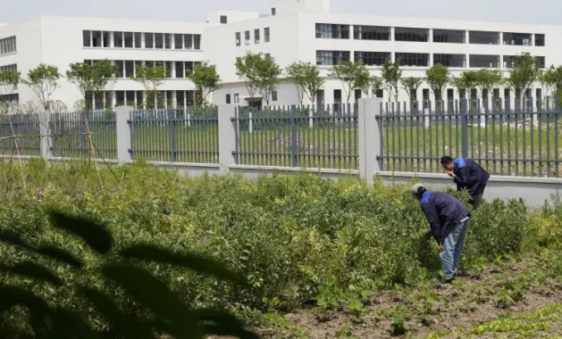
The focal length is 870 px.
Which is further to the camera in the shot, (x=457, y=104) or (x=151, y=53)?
(x=151, y=53)

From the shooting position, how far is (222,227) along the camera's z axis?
29.5 feet

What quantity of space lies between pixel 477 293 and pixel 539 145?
605 centimetres

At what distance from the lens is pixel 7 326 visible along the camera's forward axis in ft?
3.84

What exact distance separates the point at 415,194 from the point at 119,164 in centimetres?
1380

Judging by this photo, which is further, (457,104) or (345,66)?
(345,66)

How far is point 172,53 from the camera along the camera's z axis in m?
71.2

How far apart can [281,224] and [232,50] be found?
62.3m

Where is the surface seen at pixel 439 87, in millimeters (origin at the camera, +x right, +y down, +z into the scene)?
(11747, -6070, 63650)

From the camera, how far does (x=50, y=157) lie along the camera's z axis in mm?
25913

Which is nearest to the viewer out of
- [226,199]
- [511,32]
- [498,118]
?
[226,199]

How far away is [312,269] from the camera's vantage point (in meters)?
8.20

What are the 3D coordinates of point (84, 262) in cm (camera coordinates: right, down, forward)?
(-27, 13, 123)

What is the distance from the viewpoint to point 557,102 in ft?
45.3

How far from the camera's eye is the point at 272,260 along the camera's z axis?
25.8 feet

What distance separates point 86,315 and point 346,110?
1583 cm

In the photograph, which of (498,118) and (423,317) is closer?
(423,317)

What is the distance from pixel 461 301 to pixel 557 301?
99 centimetres

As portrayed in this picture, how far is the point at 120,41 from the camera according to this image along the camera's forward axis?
68292mm

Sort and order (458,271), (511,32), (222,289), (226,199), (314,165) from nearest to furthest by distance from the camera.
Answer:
(222,289) < (458,271) < (226,199) < (314,165) < (511,32)

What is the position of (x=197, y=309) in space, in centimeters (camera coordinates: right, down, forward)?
(-12, 20, 127)

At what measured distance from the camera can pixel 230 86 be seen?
70141 mm

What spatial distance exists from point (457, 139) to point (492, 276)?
6.14 meters
